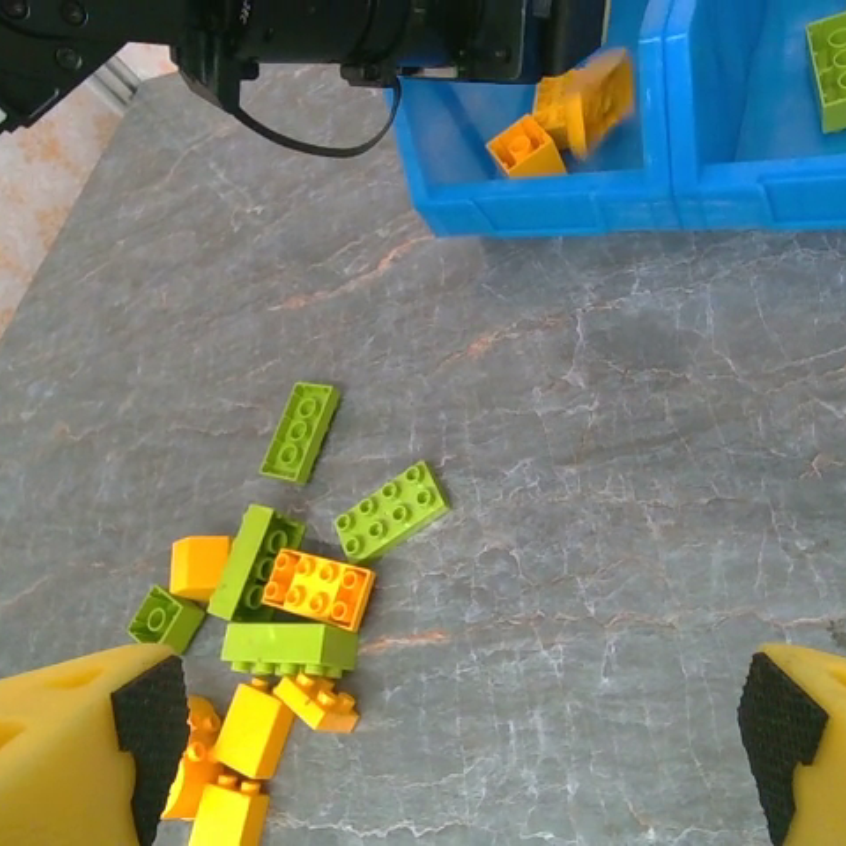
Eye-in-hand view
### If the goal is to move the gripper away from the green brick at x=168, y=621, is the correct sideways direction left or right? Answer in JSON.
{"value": "right"}

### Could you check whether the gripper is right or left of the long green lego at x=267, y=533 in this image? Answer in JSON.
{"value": "right"}

